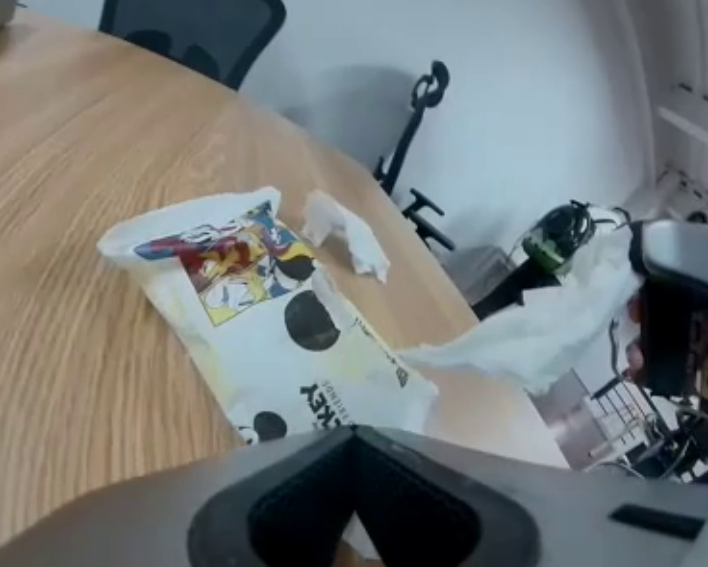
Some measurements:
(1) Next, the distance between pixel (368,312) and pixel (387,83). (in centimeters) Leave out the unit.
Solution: 149.8
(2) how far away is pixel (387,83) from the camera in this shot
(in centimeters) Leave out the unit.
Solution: 130.0
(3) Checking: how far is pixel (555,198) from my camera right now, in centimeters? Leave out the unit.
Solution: 223.2
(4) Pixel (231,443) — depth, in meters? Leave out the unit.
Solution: 0.096
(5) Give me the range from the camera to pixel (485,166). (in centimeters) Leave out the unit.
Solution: 182.4
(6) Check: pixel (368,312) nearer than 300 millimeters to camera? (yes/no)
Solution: yes
